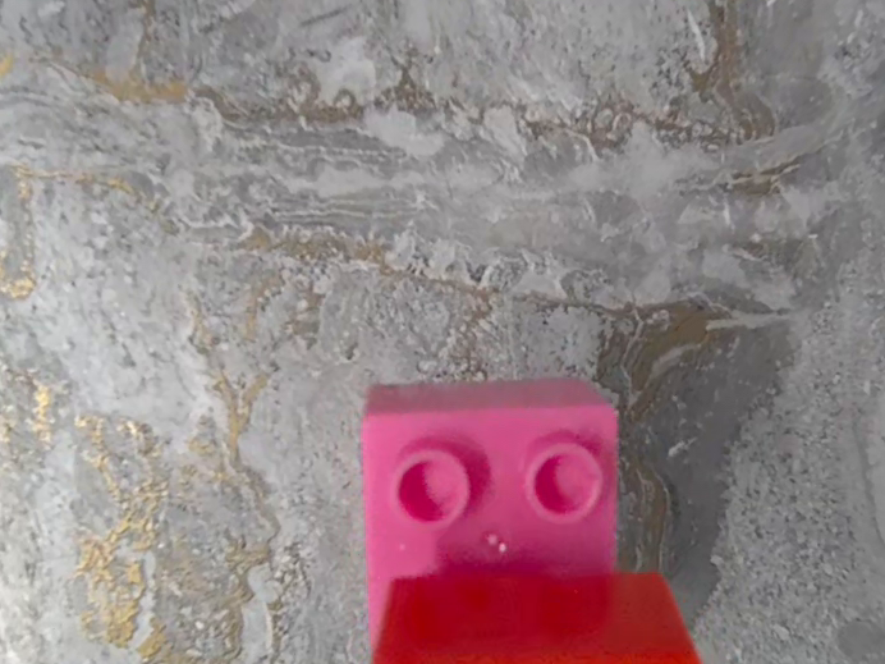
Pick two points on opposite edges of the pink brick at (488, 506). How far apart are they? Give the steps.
Physical size ≈ 2.7 cm
Endpoints: (365, 511), (615, 502)
Size in pixels = √((615 - 365)² + (511 - 502)²) = 250 px
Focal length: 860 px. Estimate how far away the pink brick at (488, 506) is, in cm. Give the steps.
Distance = focal length × physical size / size in pixels = 860 × 2.7 / 250 = 9.3 cm
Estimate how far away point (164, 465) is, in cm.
19.1
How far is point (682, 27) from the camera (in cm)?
19.7
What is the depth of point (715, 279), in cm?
21.1
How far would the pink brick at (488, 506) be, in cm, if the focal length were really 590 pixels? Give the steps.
Distance = focal length × physical size / size in pixels = 590 × 2.7 / 250 = 6.4 cm
